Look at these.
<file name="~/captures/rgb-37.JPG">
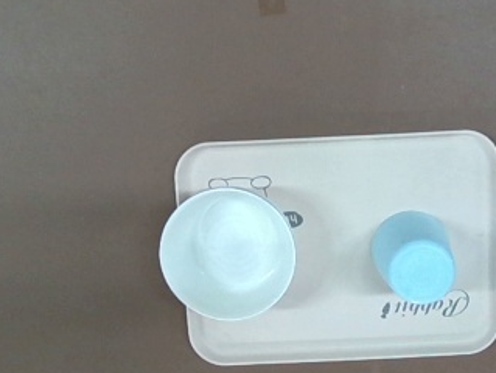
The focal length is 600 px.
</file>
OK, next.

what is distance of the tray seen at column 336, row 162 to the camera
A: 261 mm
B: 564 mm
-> B
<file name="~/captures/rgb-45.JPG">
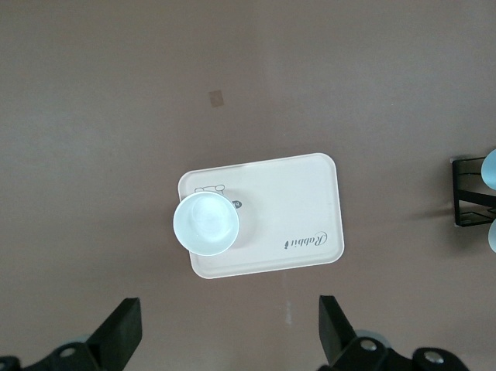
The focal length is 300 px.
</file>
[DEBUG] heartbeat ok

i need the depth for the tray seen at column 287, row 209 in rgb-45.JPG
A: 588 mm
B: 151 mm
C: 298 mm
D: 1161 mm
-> A
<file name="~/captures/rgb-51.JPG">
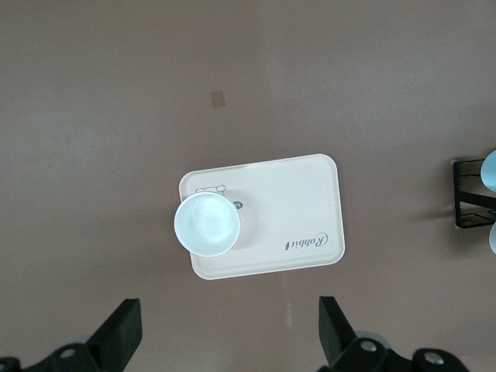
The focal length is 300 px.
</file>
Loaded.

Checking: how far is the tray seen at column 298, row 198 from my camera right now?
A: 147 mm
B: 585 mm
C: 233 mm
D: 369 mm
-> B
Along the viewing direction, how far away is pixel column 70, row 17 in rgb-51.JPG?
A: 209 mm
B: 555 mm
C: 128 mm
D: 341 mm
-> B
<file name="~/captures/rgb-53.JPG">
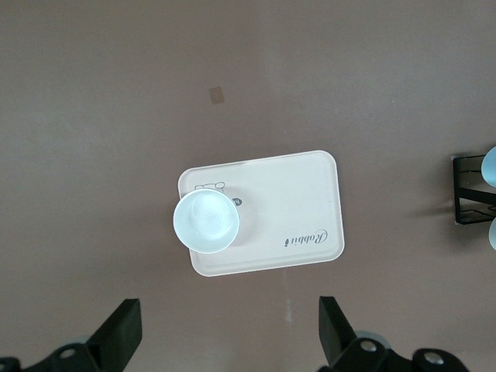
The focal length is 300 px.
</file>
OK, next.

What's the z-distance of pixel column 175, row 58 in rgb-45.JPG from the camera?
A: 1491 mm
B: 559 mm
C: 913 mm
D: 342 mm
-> B
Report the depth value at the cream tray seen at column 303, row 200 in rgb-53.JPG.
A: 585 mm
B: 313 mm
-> A
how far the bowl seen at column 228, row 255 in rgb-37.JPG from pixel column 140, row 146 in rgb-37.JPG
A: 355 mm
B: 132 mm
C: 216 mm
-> B
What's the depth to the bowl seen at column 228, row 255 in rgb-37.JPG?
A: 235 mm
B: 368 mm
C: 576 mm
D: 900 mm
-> C
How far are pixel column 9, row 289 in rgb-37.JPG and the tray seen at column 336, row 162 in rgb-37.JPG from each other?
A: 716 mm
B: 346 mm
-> B
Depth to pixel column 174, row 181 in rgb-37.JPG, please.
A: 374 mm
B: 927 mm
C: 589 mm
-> C
